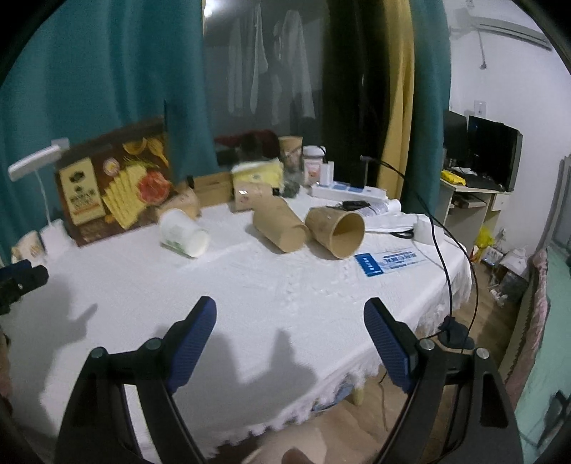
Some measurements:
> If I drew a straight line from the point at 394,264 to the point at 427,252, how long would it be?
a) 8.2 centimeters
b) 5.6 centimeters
a
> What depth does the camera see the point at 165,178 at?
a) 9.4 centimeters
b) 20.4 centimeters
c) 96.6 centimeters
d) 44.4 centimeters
d
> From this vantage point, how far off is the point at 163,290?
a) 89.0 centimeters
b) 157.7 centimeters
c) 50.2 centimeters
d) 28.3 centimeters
d
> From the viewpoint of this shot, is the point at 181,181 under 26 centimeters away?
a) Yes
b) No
b
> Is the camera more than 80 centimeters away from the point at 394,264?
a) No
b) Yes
a
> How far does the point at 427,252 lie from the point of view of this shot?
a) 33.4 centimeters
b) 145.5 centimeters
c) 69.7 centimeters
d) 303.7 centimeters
a
